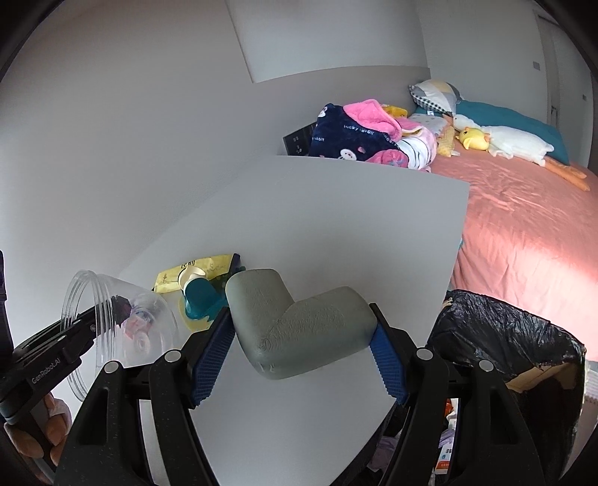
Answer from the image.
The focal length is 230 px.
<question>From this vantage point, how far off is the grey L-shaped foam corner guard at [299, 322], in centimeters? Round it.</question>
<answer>10 centimeters</answer>
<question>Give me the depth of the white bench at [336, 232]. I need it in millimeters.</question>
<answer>305 millimeters</answer>
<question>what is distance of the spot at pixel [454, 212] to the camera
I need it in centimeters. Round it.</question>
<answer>28 centimeters</answer>
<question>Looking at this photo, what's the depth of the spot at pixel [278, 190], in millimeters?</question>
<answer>438 millimeters</answer>
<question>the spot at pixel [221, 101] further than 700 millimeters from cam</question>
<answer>no</answer>
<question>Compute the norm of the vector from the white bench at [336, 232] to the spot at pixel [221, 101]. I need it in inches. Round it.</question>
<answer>16 inches</answer>
